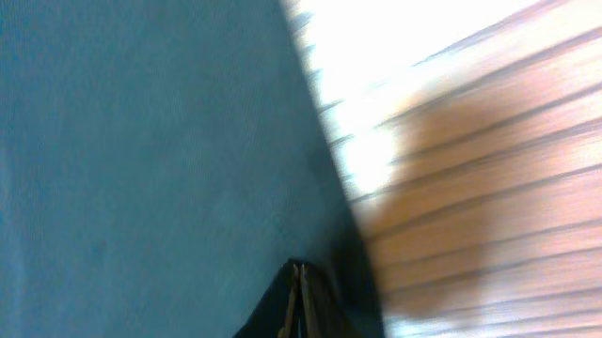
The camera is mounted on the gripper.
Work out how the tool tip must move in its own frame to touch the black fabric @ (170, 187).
0.045m to the left / 0.020m up / 0.023m forward
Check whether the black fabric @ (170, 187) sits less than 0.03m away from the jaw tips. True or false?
false
